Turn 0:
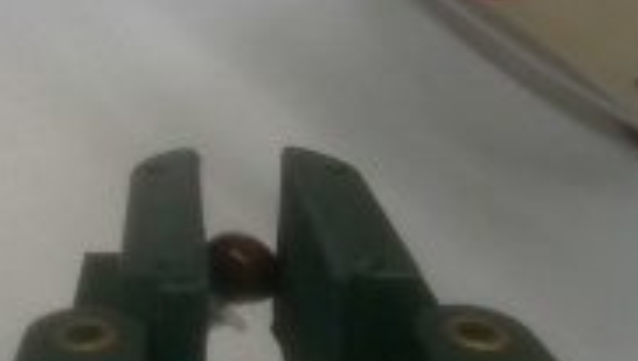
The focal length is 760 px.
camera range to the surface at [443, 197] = 22.1 centimetres
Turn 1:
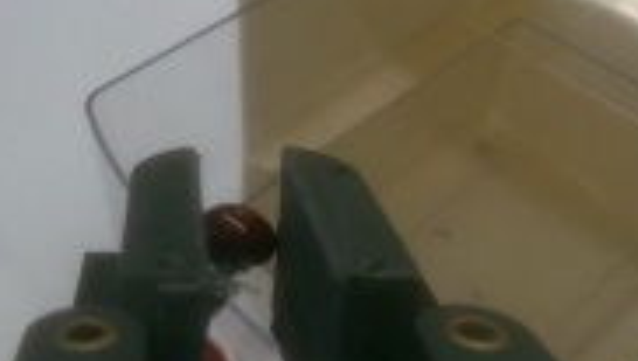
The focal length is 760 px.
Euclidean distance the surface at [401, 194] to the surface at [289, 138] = 10.9 centimetres
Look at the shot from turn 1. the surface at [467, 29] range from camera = 30.0 centimetres
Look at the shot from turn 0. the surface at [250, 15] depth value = 24.9 centimetres
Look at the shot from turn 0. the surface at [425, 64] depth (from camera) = 24.5 centimetres
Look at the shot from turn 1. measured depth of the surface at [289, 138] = 25.0 centimetres
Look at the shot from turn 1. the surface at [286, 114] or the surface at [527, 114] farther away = the surface at [527, 114]
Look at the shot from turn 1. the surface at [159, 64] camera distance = 18.6 centimetres
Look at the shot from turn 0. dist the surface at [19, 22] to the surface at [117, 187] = 7.4 centimetres
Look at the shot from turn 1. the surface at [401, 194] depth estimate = 34.8 centimetres
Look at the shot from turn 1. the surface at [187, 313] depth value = 7.1 centimetres
